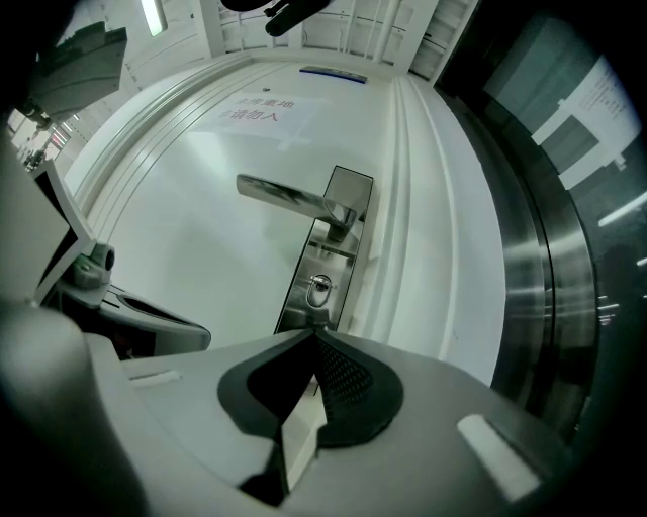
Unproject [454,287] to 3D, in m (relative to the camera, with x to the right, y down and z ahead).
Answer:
(0.154, 0.038, 0.143)

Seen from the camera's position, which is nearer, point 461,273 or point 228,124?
point 461,273

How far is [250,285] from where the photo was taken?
18.0cm

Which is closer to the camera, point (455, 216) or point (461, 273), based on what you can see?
point (461, 273)

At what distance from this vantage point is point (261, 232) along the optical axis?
20.0cm

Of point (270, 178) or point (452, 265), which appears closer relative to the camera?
point (452, 265)

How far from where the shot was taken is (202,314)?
16.2 centimetres

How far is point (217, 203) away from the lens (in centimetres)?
20.5

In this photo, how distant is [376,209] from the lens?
0.217m

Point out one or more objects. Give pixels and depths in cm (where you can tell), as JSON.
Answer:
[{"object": "door lock", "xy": [320, 290], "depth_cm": 17.4}, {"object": "steel strip", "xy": [541, 304]}, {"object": "long lock plate", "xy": [300, 304], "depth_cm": 16.9}, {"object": "paper notice", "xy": [265, 112]}]

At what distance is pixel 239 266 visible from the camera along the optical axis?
18.5 cm

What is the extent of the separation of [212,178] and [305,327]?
28.3 cm

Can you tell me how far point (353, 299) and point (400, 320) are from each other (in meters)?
0.058

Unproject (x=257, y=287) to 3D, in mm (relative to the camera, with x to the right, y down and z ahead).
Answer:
(-82, 41, 180)

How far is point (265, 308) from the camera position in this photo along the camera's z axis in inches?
6.87

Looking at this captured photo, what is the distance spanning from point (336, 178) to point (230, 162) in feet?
0.637

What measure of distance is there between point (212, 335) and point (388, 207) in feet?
0.946

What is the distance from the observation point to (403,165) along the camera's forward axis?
216mm
